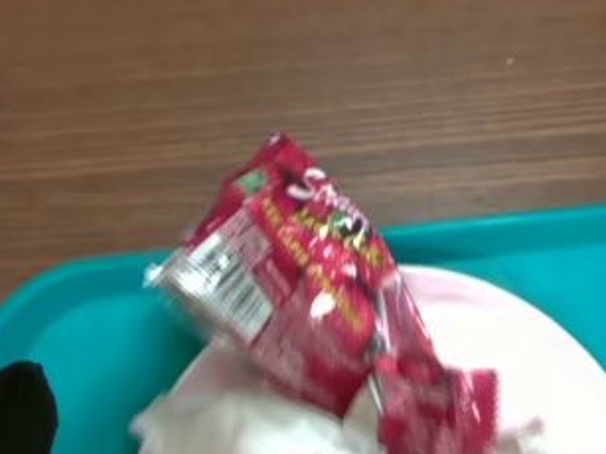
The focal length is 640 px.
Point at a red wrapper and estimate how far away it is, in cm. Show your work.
Location: (283, 271)
Edges: (216, 206), (494, 441)
Apparent size = √((494 - 216)² + (441 - 206)²) = 364 px
Real size ≈ 11.9 cm
Depth = focal length × real size / apparent size = 640 × 11.9 / 364 = 20.9 cm
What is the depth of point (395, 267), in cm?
23.5
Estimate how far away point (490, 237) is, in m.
0.26
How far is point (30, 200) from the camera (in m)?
0.27
